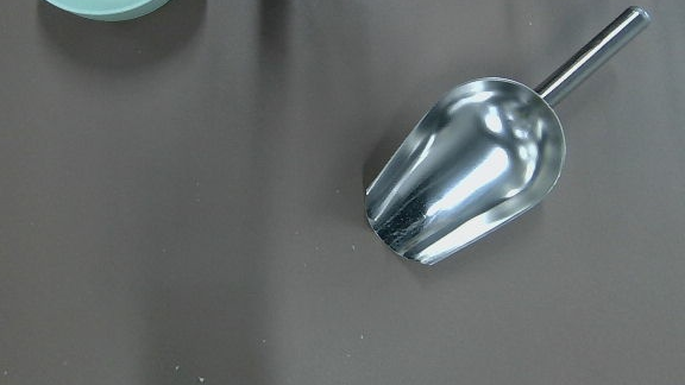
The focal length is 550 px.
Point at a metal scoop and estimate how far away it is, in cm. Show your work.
Pixel: (483, 156)
Edges: (391, 248), (633, 7)
Size in pixels = √((633 − 391)² + (248 − 7)²) = 342 px
True size ≈ 24.0 cm
Depth = focal length × true size ÷ size in pixels = 550 × 24.0 ÷ 342 = 38.6 cm
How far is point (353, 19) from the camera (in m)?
0.443
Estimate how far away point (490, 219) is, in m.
0.385
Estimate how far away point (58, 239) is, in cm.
41.0
